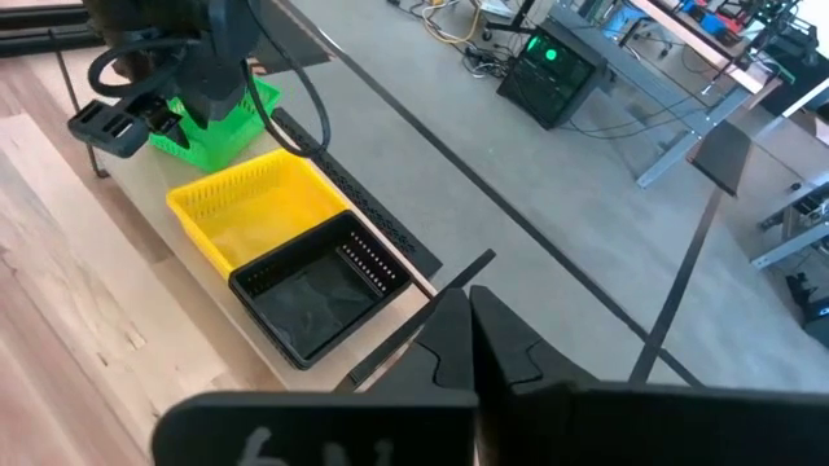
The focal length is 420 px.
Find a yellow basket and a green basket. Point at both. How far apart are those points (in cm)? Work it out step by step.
Yellow basket: pixel (251, 206), depth ≈ 49.5 cm
Green basket: pixel (220, 141), depth ≈ 53.1 cm
Difference across the image ≈ 10.1 cm
Depth difference = 53.1 - 49.5 = 3.6 cm
Distance = sqrt(difference across the image^2 + depth difference^2) = sqrt(10.1^2 + 3.6^2) = 10.7 cm
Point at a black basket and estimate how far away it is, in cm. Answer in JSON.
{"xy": [312, 290], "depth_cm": 46.7}
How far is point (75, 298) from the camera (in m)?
0.42
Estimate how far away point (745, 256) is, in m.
2.76
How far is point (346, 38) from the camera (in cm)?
252.4
